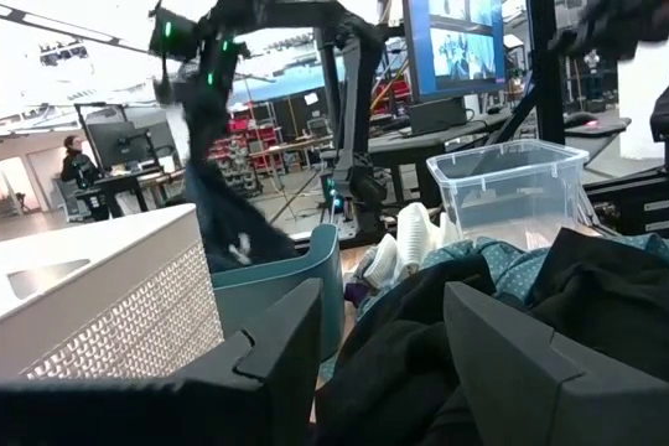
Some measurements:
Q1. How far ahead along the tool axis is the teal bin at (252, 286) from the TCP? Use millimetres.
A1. 258 mm

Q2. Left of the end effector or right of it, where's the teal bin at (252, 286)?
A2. Left

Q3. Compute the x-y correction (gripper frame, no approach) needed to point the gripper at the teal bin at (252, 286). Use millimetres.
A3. 106 mm to the left, 136 mm down

